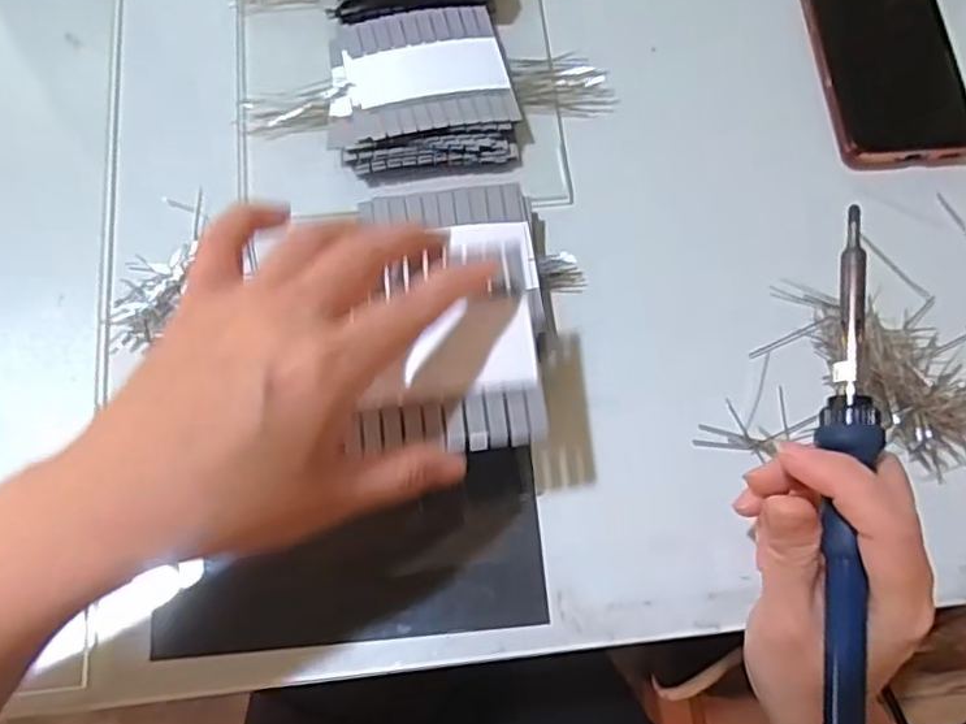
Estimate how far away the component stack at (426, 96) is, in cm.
39.2
